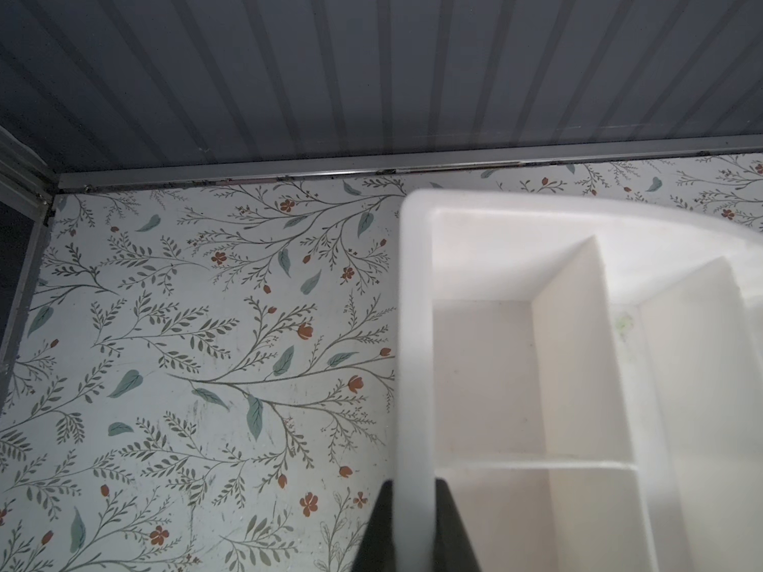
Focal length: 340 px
Is the white organizer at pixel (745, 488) to the gripper's left or to its right?
Answer: Right.
Teleop check — nudging the hand 0.058 m forward, would it still be short of the white organizer?
Answer: No.
